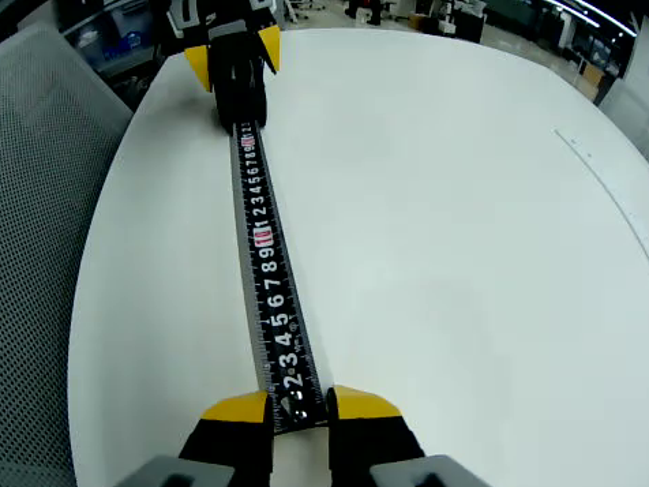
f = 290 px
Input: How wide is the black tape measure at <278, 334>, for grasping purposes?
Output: about 2.6 centimeters
